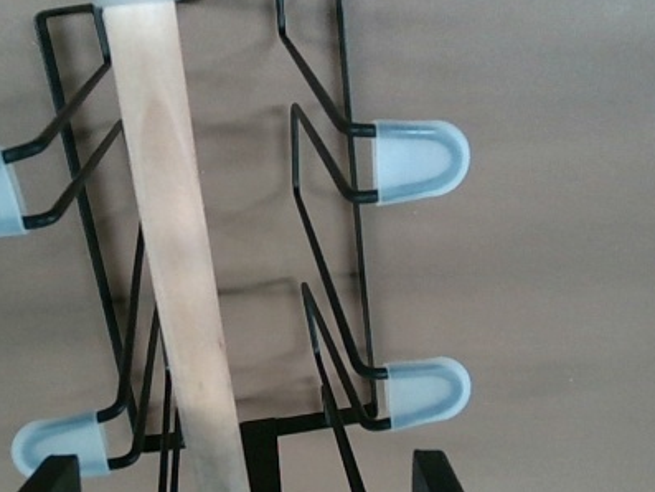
What distance separates the spot at <174, 291> from the camera (cm)? Reply in plain English.
The distance from the camera to the spot at <174, 291> comes out to 13.4 centimeters.
I need the actual distance from the spot at <174, 291> to the spot at <591, 344>, not the on-screen one. (in cm) Reply in plain English.
The distance of the spot at <174, 291> from the spot at <591, 344> is about 29.6 centimeters.
Quick one: depth of the spot at <591, 344> (cm)? Reply in plain English.
The range from the camera to the spot at <591, 344> is 36.6 centimeters.
the depth at the spot at <456, 114> (cm)? Reply in plain English.
Along the camera's viewing axis, the spot at <456, 114> is 30.8 centimeters out.
Is the camera closer to the spot at <652, 486> than to the spot at <113, 190>? Return a boolean.
false
20 centimeters: is the spot at <433, 233> farther than that from the camera? Return a boolean.
true
Guess how far the spot at <320, 68> is from the lens. (in cm) Reply in plain English.
The photo places the spot at <320, 68> at a depth of 29.1 centimeters.
